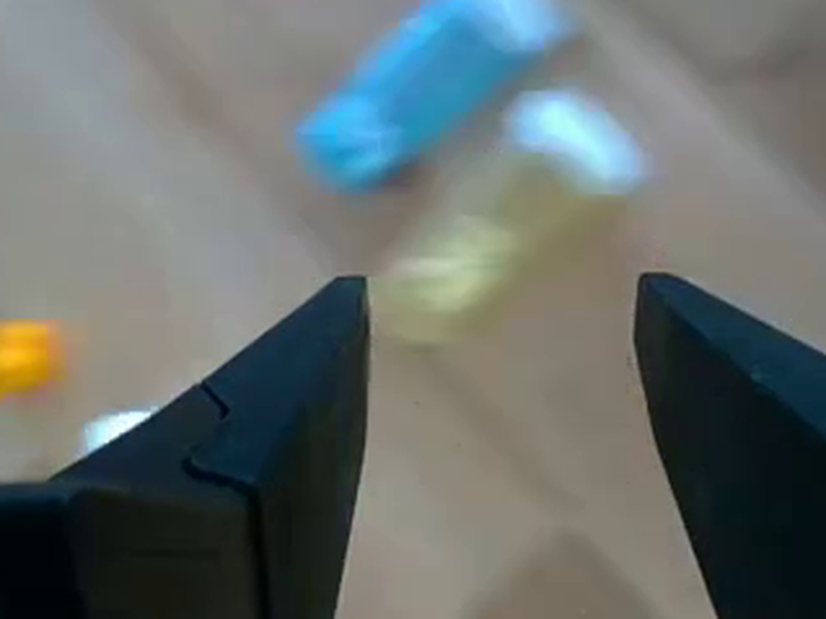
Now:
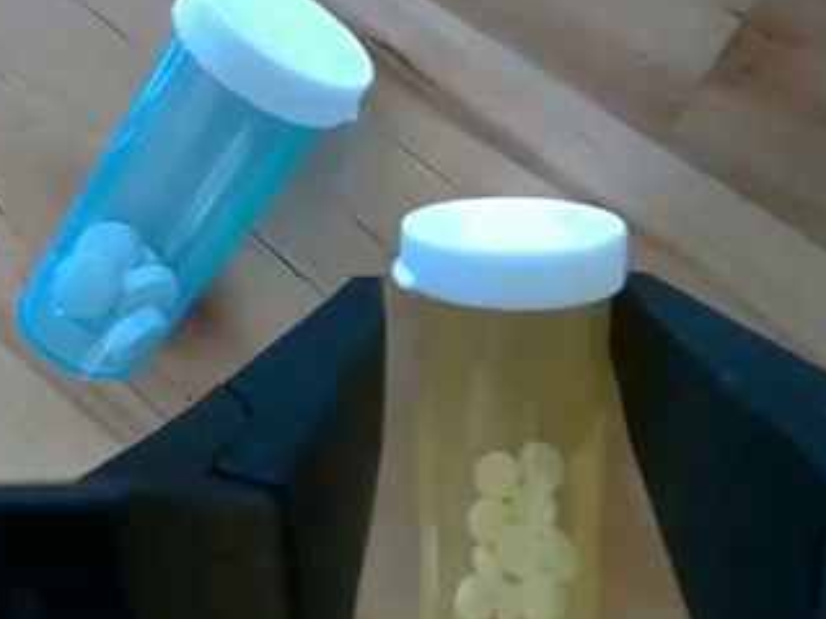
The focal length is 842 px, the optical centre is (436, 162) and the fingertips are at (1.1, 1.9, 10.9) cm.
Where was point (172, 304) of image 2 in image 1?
[395, 151]
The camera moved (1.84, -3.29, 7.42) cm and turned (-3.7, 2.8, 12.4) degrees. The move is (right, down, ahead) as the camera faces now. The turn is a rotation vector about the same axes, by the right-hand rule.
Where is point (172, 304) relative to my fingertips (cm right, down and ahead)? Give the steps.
In image 1: (395, 151)
Lens distortion: small
Corrected for the turn = (395, 151) rotated by (3.7, -2.8, -12.4) degrees = (346, 110)
Shift in y = 110 - 304 = -194 px
Pixels from centre = 110 - 162 = -52 px
Depth = (focal length * move down - pixels from centre * move ahead) / shift = (842 * (-3.29) - (-52) * 7.42) / (-194) = (-2770.18 - (-385.84)) / (-194) = -2384.34 / (-194) = 12.3 cm
Right of the camera = (x - centre x) * depth / focal length = (172 - 436) * 12.3 / 842 = -3.9 cm
Down from the camera = (y - centre y) * depth / focal length = (304 - 162) * 12.3 / 842 = 2.1 cm
Offset = (right, down, depth) - fingertips = (-3.9, 2.1, 12.3) - (1.1, 1.9, 10.9) = (-5.0, 0.2, 1.4) cm
Would closing now pinch that exact spot? maybe
